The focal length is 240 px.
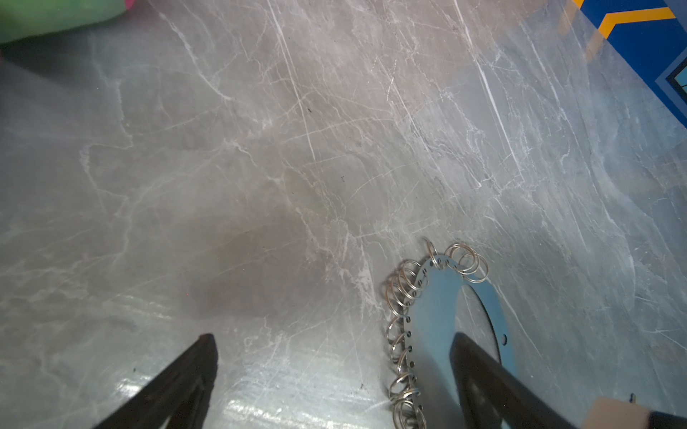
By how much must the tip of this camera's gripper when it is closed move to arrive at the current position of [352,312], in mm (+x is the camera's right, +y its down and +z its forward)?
(12, 18, 76)

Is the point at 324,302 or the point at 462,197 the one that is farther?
the point at 462,197

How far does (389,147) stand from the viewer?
0.664ft

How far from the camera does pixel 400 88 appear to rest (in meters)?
0.215

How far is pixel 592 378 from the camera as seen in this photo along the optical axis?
0.262 m

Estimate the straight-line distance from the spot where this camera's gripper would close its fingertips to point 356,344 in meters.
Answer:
0.085

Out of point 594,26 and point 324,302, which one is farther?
point 594,26

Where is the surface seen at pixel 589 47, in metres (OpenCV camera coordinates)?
(0.387, -0.232, 0.367)

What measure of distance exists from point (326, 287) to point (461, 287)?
12.5 cm

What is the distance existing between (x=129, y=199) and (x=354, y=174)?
14.0 cm

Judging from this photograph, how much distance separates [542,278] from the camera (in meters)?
0.253

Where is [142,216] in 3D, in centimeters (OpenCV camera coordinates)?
(-10.8, 0.3, 13.4)

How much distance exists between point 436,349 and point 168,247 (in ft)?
0.660

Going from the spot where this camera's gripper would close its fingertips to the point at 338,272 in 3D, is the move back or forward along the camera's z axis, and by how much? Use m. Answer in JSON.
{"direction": "forward", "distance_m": 0.076}

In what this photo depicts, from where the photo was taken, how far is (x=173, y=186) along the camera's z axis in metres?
0.141

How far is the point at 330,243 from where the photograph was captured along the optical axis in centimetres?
17.2

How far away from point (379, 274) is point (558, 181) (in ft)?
0.873

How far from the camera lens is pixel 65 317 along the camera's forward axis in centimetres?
11.7

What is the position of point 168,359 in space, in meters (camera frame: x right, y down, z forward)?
(-0.091, 0.076, 0.130)

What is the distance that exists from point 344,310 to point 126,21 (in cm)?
21.7

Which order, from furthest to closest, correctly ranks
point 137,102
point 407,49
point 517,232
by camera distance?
point 517,232 > point 407,49 > point 137,102

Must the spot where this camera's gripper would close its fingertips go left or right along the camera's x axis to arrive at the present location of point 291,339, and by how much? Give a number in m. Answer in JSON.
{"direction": "left", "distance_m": 0.029}

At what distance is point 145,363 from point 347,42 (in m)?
0.245

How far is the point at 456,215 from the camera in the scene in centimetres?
22.0

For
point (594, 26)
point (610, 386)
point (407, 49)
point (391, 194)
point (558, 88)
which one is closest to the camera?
point (391, 194)

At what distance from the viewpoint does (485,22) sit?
0.903 ft

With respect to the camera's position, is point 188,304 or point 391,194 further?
point 391,194
